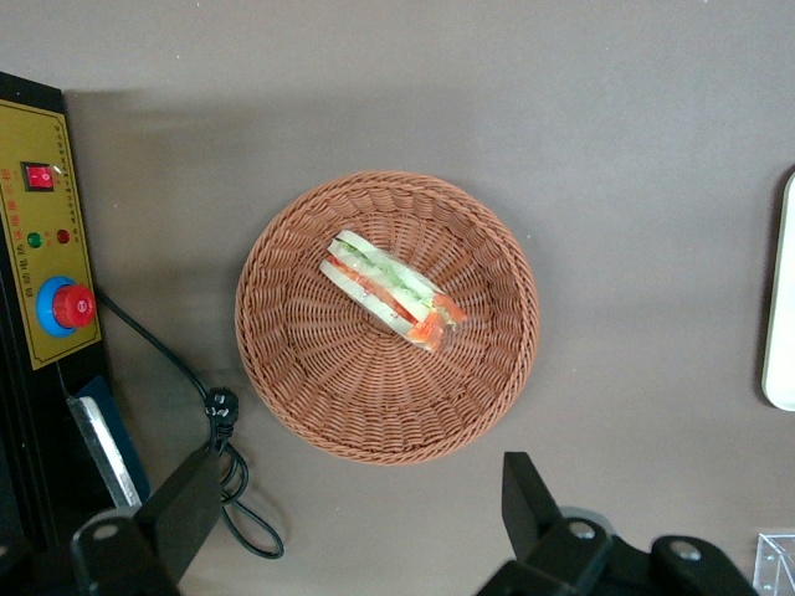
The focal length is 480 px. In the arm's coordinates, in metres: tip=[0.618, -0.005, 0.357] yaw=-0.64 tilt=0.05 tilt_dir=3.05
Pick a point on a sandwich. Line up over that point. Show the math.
Sandwich: pixel (386, 288)
Where the gripper would land: (397, 312)
Error right in the image ≈ -0.010 m
Error up in the image ≈ 0.016 m
Image right, in the arm's axes = (cos(yaw), sin(yaw)) = (cos(-0.64), sin(-0.64)) = (0.802, -0.597)
Image up, in the arm's axes = (-sin(yaw), cos(yaw)) = (0.597, 0.802)
Move = error right × image right + error up × image up = -0.010 × (0.802, -0.597) + 0.016 × (0.597, 0.802) = (0.002, 0.019) m
Goal = tip + move = (0.618, -0.005) + (0.002, 0.019) = (0.620, 0.014) m
Distance to move = √(0.002² + 0.019²) = 0.019 m
Lined up before moving (within 0.02 m)? 0.019 < 0.02, so yes
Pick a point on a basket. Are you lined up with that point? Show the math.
Basket: pixel (311, 397)
Where the gripper would land: (397, 312)
Error right in the image ≈ -0.099 m
Error up in the image ≈ -0.116 m
Image right, in the arm's axes = (cos(yaw), sin(yaw)) = (cos(-0.64), sin(-0.64)) = (0.802, -0.597)
Image up, in the arm's axes = (-sin(yaw), cos(yaw)) = (0.597, 0.802)
Move = error right × image right + error up × image up = -0.099 × (0.802, -0.597) + (-0.116) × (0.597, 0.802) = (-0.149, -0.034) m
Goal = tip + move = (0.618, -0.005) + (-0.149, -0.034) = (0.469, -0.039) m
Distance to move = √((-0.149)² + (-0.034)²) = 0.153 m
Lined up (within 0.02 m)? 0.153 ≥ 0.02, so no
